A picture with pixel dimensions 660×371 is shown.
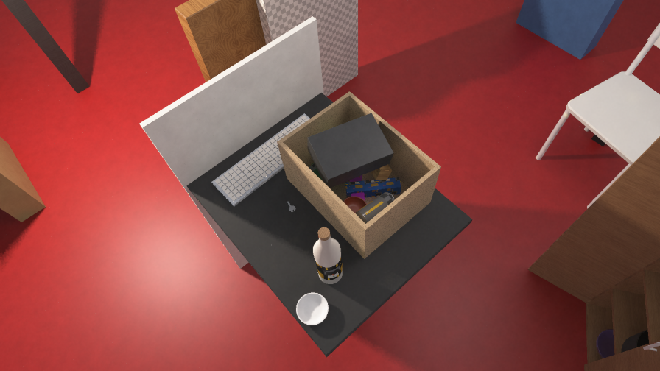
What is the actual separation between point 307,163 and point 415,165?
0.387m

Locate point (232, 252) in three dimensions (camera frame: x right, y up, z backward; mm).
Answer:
(-470, -321, -2094)

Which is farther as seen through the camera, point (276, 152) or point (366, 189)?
point (276, 152)

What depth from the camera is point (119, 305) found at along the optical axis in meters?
2.212

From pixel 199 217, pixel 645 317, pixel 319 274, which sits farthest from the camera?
pixel 199 217

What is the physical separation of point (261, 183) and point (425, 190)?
56.5 centimetres

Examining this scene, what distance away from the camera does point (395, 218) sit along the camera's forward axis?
1.301 m

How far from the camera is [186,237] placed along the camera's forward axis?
238.2cm

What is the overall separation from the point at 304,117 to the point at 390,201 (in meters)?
0.509

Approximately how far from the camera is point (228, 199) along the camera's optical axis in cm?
148.6

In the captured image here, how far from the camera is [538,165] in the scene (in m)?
2.485

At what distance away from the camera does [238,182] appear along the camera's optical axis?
4.980 ft

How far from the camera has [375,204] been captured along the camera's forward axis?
52.68 inches

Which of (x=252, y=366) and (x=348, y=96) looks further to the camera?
(x=252, y=366)

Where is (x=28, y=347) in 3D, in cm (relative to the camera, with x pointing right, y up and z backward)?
(-147.8, -79.2, -213.1)

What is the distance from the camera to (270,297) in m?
2.187

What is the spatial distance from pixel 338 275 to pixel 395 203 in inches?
11.06
